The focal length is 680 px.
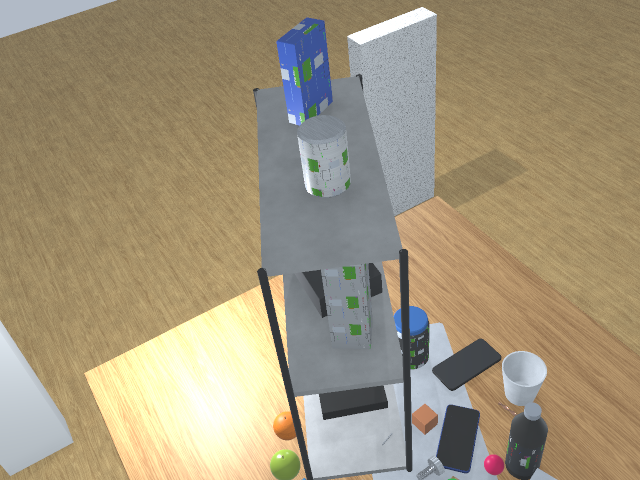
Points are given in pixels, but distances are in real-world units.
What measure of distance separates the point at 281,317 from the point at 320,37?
78.0cm

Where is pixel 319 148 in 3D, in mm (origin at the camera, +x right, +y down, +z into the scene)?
(-1, -135, 1000)

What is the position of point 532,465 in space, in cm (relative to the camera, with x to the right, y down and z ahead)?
(40.9, 43.4, 130.6)

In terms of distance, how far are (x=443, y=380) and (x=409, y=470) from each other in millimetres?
231

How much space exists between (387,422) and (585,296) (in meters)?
1.393

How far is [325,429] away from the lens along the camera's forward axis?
145.7 cm

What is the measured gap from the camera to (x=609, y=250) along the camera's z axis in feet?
8.860

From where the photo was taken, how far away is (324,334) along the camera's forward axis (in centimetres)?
125.8

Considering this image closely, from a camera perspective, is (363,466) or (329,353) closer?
(329,353)

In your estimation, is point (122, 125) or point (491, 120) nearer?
point (491, 120)

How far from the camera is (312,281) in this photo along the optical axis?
50.65 inches

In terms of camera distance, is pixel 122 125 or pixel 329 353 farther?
pixel 122 125

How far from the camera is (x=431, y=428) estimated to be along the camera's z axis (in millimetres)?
1442

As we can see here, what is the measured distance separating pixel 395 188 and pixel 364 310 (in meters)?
1.775

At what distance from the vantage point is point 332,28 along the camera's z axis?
4.358 meters

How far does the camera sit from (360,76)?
1331mm

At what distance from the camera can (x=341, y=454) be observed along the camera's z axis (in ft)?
4.627

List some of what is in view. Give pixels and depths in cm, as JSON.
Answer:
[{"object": "block", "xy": [425, 419], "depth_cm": 142.1}, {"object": "phone", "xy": [458, 438], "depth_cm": 141.5}]
